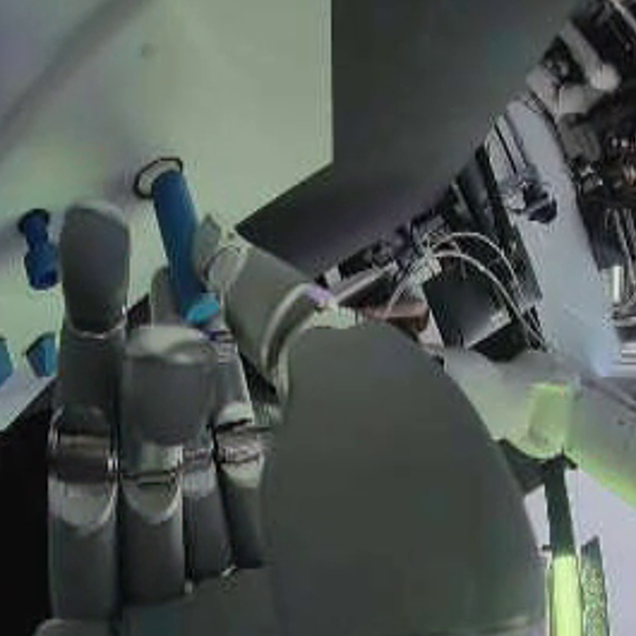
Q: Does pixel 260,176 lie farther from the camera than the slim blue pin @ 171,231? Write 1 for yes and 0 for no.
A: 1
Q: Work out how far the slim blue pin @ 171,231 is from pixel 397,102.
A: 159mm or so.
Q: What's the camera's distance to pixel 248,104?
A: Somewhere near 125mm.
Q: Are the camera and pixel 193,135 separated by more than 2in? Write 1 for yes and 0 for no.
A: 1
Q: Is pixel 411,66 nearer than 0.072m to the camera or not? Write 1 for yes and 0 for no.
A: 0
